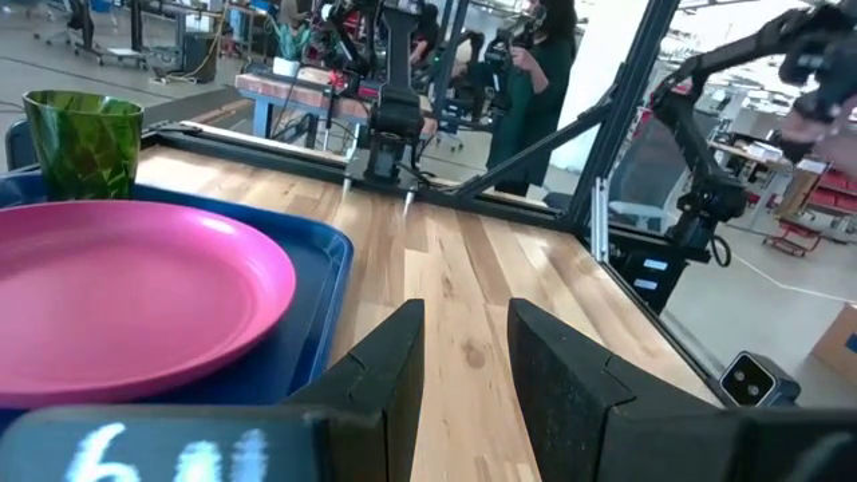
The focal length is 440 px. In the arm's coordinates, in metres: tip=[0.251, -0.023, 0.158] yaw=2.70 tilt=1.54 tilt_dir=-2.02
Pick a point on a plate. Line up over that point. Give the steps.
Plate: at (121, 301)
Spot straight below the gripper: below the image
Gap right in the image ≈ -0.215 m
Gap up in the image ≈ 0.190 m
Image right, in the arm's axes = (cos(yaw), sin(yaw)) = (cos(2.70), sin(2.70)) = (-0.904, 0.427)
Image up, in the arm's axes = (-sin(yaw), cos(yaw)) = (-0.427, -0.904)
Move = gap right * image right + gap up * image up = -0.215 * (-0.904, 0.427) + 0.190 * (-0.427, -0.904) = (0.113, -0.264) m
Target = tip + move = (0.251, -0.023) + (0.113, -0.264) = (0.364, -0.287) m
Distance to move = sqrt(0.113^2 + (-0.264)^2) = 0.287 m
Lined up to begin with (within 0.02 m)? 0.287 >= 0.02, so no
